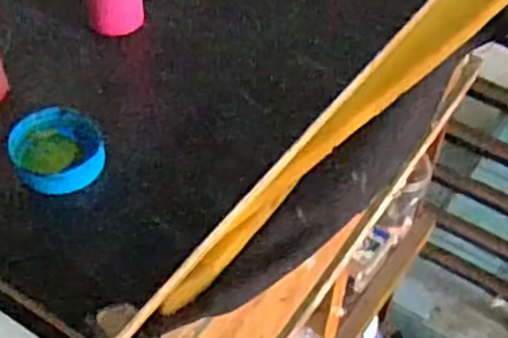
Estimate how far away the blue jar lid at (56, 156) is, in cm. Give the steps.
Edges: (6, 151), (106, 151)
True size ≈ 6.8 cm
Size in pixels = 106 - 6 = 100 px
Focal length ≈ 760 px
Distance from the camera = focal length * true size / size in pixels = 760 * 6.8 / 100 = 51.7 cm
